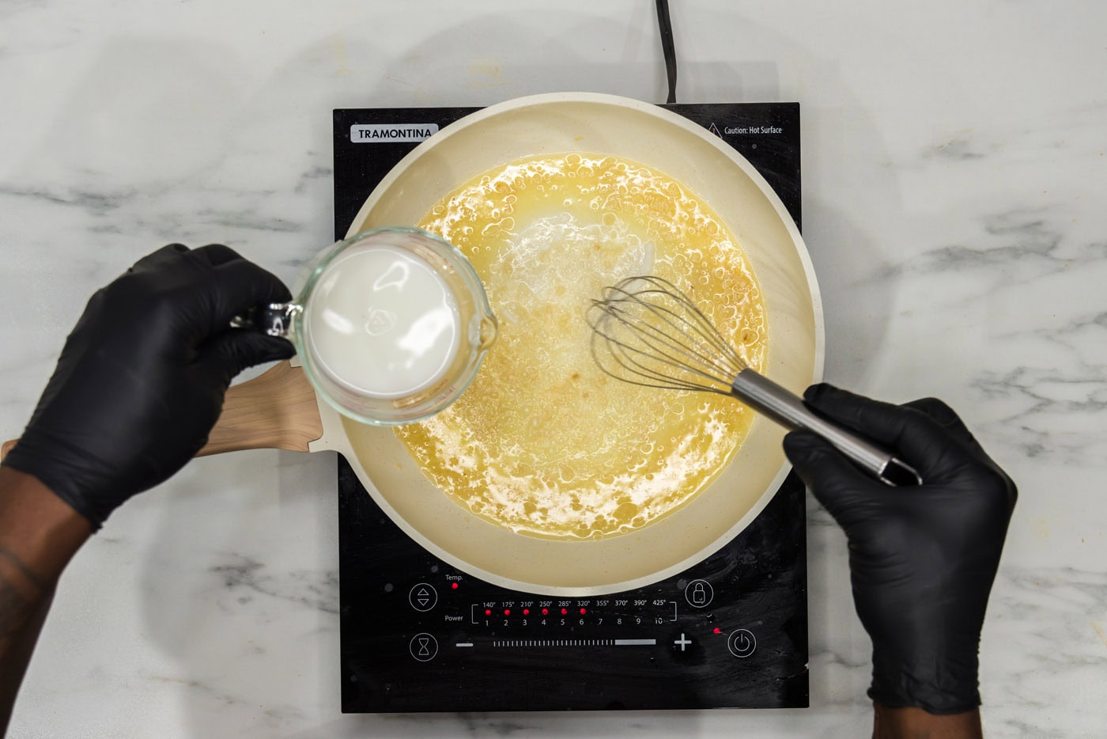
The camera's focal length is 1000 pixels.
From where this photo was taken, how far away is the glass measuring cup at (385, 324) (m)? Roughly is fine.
Approx. 0.53 m

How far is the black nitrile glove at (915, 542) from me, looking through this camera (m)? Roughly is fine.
Approx. 0.52 m

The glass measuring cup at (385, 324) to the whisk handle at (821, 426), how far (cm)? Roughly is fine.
Approx. 23 cm

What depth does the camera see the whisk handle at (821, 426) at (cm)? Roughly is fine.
Approx. 51 cm

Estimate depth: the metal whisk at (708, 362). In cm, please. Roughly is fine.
Approx. 60 cm

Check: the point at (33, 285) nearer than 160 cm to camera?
Yes

